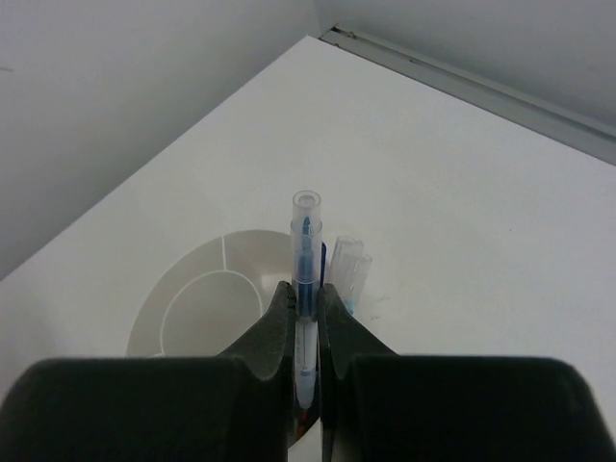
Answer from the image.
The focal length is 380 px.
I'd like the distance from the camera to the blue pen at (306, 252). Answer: roughly 4.6 inches
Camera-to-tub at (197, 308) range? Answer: roughly 9.1 inches
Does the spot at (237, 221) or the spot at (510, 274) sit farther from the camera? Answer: the spot at (237, 221)
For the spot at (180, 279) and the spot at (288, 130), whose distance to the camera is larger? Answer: the spot at (288, 130)
